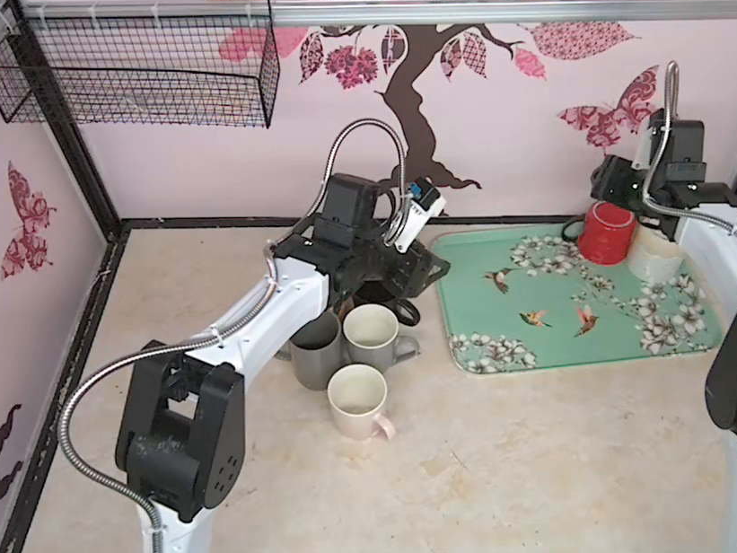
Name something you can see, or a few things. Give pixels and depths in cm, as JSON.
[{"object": "black wire basket", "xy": [222, 42], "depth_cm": 95.4}]
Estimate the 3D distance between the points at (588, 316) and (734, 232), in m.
0.41
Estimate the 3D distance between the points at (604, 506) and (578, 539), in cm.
5.9
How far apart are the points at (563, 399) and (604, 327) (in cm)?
16.3
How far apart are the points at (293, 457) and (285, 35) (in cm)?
63.1
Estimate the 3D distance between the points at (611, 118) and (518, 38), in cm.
24.9
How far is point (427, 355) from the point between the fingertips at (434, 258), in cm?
19.1
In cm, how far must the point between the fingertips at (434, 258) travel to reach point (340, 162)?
24.2
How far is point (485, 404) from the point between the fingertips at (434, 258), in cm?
24.3
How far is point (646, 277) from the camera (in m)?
1.15
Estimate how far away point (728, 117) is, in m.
1.15
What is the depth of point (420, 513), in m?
0.89
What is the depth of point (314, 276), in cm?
66.7
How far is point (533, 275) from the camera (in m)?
1.15
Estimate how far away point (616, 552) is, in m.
0.86
